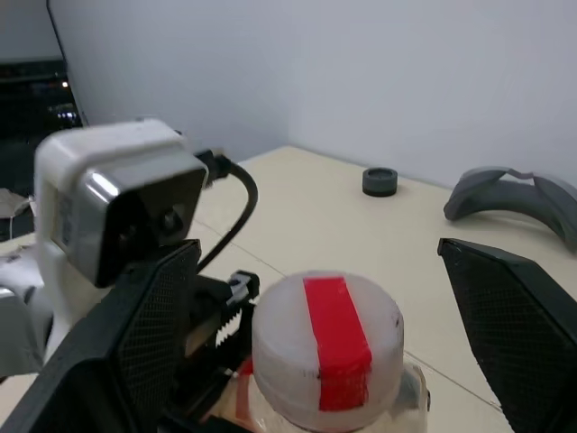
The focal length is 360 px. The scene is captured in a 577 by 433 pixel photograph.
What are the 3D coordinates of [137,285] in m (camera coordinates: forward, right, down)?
(0.072, -0.030, 0.014)

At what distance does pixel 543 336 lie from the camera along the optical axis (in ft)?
0.209

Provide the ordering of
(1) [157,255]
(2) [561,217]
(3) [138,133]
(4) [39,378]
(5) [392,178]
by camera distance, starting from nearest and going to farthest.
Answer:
1. (4) [39,378]
2. (1) [157,255]
3. (3) [138,133]
4. (2) [561,217]
5. (5) [392,178]

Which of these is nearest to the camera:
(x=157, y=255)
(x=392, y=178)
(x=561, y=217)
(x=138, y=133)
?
(x=157, y=255)

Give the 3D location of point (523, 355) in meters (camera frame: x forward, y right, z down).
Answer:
(0.068, 0.047, 0.027)

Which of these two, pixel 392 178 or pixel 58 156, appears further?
pixel 392 178

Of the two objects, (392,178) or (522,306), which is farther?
(392,178)

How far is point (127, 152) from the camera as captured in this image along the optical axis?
11.5cm

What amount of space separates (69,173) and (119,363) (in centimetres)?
6.8

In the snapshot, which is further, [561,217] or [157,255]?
[561,217]

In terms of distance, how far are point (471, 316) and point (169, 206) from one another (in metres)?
0.097

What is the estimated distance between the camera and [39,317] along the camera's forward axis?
0.158 m

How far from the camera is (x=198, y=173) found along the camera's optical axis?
12.6 cm

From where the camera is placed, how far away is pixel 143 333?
0.067 metres

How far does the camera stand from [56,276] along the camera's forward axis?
129mm

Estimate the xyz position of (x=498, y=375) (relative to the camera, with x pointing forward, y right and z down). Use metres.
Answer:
(0.076, 0.046, 0.035)

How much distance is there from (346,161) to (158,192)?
729 mm

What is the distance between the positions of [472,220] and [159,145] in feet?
1.763

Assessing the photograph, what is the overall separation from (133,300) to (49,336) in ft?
0.419

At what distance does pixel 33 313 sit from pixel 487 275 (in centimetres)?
18.0

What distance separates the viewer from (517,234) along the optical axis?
501mm

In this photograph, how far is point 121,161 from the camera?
113 mm

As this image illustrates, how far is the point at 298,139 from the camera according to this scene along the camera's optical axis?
0.875 m
